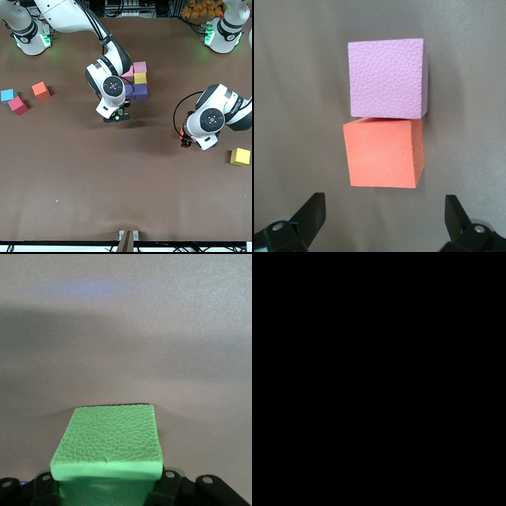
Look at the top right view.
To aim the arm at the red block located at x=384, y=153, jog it 0.2 cm left and 3.9 cm up.
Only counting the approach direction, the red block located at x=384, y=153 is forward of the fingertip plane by 1.6 cm.
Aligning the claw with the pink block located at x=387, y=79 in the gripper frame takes 0.2 cm right and 10.1 cm up.
